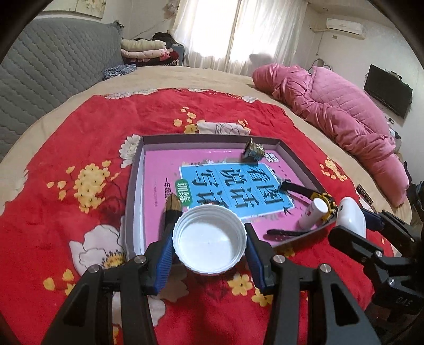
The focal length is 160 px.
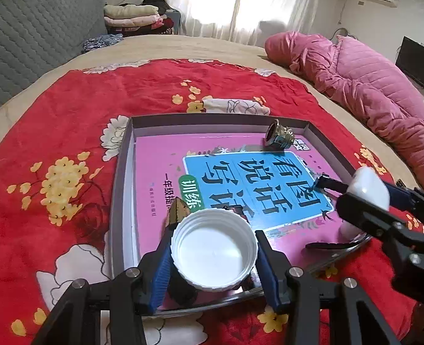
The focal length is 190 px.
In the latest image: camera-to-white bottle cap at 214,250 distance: 106mm
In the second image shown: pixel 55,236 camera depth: 128mm
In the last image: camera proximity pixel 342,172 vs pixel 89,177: pixel 89,177
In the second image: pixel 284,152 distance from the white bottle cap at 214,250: 211mm
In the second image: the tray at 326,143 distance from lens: 277mm
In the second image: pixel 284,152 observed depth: 272mm
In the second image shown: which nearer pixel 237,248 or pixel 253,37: pixel 237,248
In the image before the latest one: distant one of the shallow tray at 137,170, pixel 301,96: pixel 301,96
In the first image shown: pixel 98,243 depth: 142mm
